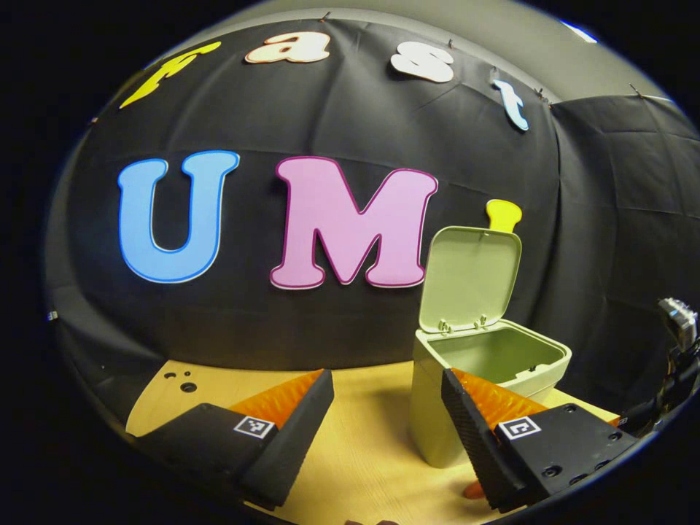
Compare pixel <491, 331> with pixel <246, 320>: which one is closer to the camera?
Pixel <491, 331>
Give me the range from the camera to pixel <420, 107>.
44.1 centimetres
In the actual world, pixel <287, 329> is how far from pixel <544, 171>?
97.5 centimetres
Could you check if pixel <210, 359> is closer to the camera than 30 centimetres? Yes or no?
No
How much distance separates the camera from pixel <544, 171>?
54.1 centimetres
What depth does the camera see pixel <459, 407> at?
8.9 centimetres
